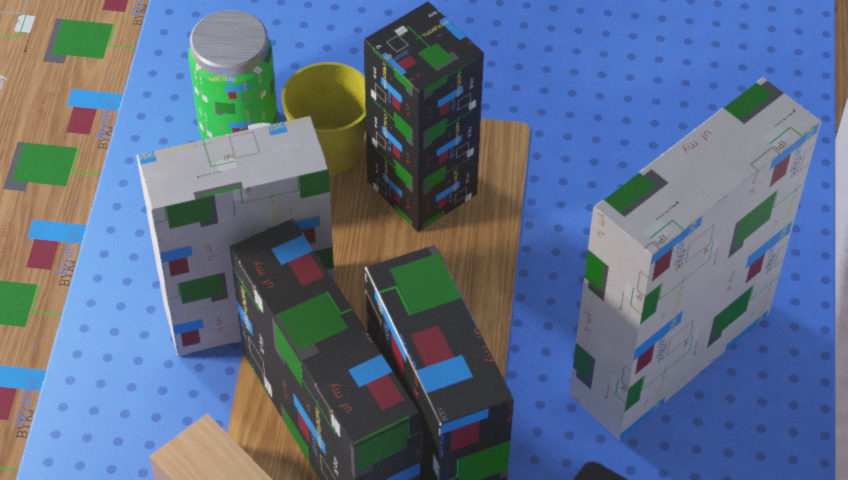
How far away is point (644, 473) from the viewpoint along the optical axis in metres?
1.68

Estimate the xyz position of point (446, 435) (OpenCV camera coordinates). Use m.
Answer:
(0.017, 0.149, 1.489)

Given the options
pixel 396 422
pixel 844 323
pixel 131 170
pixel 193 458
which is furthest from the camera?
pixel 844 323

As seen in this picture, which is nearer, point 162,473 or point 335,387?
point 335,387

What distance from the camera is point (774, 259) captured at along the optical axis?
1.69 metres

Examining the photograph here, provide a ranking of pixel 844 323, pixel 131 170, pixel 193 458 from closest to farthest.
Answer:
1. pixel 193 458
2. pixel 131 170
3. pixel 844 323

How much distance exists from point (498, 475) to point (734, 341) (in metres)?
0.30

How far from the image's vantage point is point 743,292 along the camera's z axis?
168.1 centimetres

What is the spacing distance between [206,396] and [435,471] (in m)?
0.27

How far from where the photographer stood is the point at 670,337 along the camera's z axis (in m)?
1.62

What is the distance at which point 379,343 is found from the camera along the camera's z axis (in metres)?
1.60

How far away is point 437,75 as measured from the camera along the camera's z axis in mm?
1668

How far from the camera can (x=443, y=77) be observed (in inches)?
65.68

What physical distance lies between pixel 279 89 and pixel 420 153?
25.3 centimetres

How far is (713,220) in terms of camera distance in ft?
4.97

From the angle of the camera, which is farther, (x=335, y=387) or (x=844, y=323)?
(x=844, y=323)

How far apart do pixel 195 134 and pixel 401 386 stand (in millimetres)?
469

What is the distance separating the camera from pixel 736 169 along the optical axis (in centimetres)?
151.8

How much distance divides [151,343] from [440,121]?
32.8cm

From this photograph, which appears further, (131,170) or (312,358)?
(131,170)

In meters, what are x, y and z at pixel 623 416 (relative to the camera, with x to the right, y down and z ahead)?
(0.170, 0.151, 1.663)

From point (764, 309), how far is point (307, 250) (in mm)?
433

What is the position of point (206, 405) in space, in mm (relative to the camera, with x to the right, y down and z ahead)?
(-191, 146, 1714)
